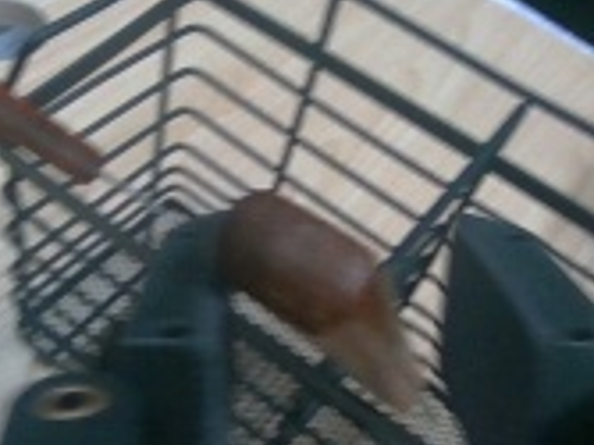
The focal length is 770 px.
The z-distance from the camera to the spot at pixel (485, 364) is 9.0cm.
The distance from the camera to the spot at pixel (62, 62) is 37.5cm.
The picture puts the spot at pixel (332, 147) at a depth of 38.0cm.
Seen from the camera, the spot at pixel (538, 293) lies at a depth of 8.5cm.
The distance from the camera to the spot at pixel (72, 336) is 27.4cm.
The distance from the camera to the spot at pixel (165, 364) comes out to 7.4cm.
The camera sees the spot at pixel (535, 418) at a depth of 7.8cm.
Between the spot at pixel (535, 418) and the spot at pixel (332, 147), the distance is 30.8cm.
